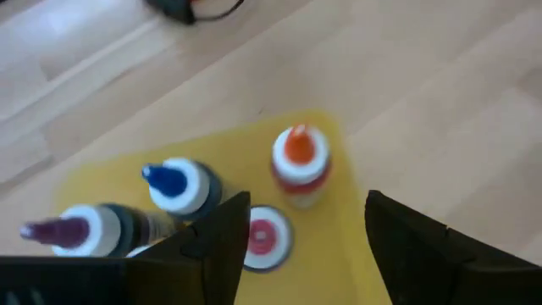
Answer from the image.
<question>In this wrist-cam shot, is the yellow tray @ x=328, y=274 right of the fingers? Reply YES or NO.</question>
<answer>YES</answer>
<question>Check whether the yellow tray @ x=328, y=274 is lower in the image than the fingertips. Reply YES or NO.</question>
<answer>YES</answer>
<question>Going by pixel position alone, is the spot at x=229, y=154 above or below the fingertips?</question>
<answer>above</answer>
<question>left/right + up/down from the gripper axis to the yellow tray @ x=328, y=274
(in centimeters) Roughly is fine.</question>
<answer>right by 3 centimetres; down by 10 centimetres</answer>
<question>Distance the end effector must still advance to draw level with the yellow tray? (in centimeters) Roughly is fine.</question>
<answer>7 centimetres</answer>
